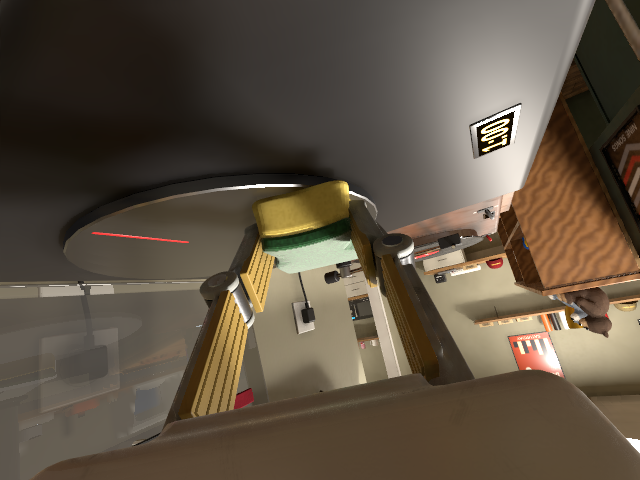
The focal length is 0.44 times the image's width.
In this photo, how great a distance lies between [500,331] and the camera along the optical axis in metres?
3.660

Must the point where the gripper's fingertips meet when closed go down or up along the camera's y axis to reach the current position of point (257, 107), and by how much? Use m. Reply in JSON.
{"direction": "up", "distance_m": 0.051}

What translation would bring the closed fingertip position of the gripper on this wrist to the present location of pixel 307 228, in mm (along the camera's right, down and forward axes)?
(0, -8, -13)

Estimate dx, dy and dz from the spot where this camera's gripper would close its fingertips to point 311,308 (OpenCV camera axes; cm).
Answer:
(-1.7, 18.9, 64.9)

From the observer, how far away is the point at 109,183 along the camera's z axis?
0.139 m

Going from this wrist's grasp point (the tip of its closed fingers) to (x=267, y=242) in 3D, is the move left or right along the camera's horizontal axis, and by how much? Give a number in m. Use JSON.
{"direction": "left", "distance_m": 0.022}

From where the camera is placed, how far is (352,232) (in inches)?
6.34

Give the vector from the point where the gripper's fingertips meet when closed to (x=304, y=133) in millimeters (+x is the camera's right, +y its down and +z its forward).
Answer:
(-1, -49, -40)

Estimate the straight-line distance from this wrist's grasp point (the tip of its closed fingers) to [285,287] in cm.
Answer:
64.6

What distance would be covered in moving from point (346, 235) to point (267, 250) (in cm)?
4.4

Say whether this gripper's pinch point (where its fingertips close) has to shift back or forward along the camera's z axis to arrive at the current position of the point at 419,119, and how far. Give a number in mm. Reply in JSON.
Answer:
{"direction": "back", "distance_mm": 31}

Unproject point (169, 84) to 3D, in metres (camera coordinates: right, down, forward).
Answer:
(-0.047, -0.049, 0.093)

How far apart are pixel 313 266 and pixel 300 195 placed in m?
0.086

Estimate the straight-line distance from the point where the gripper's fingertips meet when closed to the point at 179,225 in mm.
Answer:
80

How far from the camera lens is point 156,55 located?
0.083 meters

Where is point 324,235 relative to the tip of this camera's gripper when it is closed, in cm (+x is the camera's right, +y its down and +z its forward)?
(0.9, -0.4, -1.6)

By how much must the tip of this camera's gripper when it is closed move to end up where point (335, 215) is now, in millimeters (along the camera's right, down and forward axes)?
(15, -14, -15)

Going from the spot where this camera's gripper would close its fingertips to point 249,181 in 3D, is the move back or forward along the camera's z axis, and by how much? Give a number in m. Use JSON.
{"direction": "back", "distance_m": 0.021}

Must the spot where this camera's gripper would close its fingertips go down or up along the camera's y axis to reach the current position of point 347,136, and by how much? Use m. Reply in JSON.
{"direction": "up", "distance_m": 0.051}
